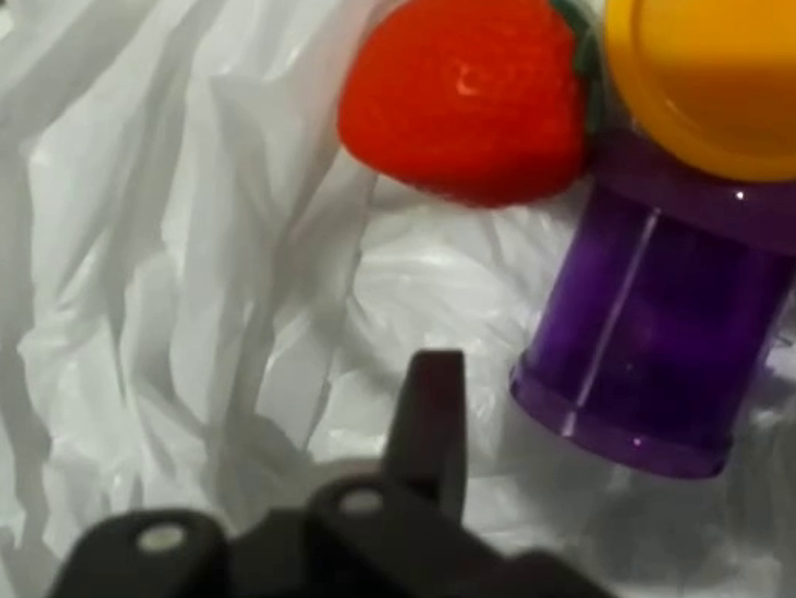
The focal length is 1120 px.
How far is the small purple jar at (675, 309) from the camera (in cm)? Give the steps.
Physical size ~ 4.1 cm
Endpoints: (562, 268), (769, 343)
Apparent size = sqrt((769 - 562)**2 + (343 - 268)**2) = 220 px
Distance = focal length * physical size / apparent size = 1120 * 4.1 / 220 = 20.9 cm
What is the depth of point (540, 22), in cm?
19.8
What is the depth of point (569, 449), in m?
0.249
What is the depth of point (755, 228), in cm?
19.4
